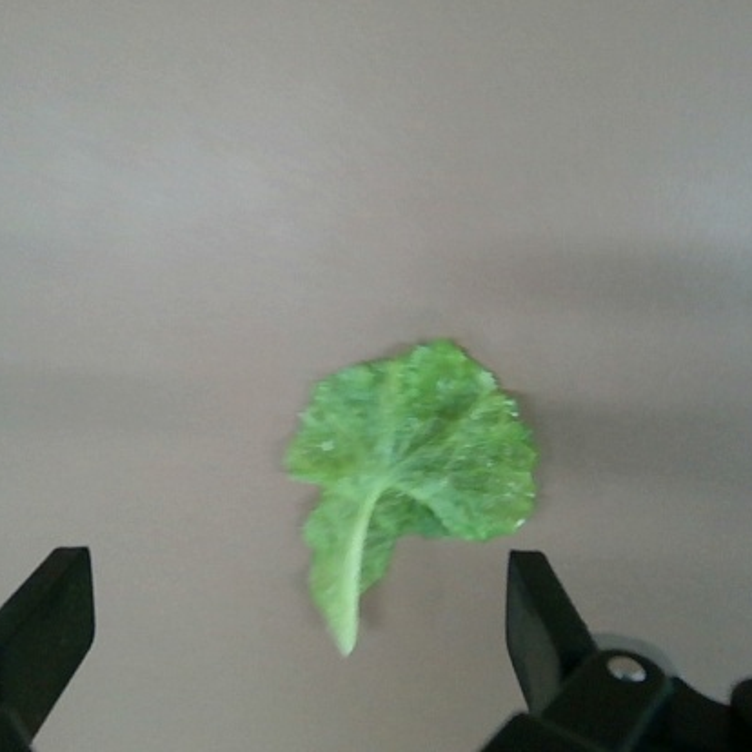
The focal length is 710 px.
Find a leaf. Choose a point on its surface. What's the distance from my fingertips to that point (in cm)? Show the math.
Where the fingertips would meet: at (299, 590), depth ~ 16.4 cm
Leaf: at (416, 464), depth ~ 37.1 cm
Forward = object depth - fingertip depth = 37.1 - 16.4 = 20.7 cm
Right of the fingertips ~ 4.9 cm
Down from the fingertips ~ 1.2 cm
Total distance = sqrt(forward**2 + right**2 + down**2) = sqrt(20.7**2 + 4.9**2 + 1.2**2) = 21.3 cm
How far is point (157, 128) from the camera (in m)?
0.375
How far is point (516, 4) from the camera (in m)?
0.346
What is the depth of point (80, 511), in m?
0.412
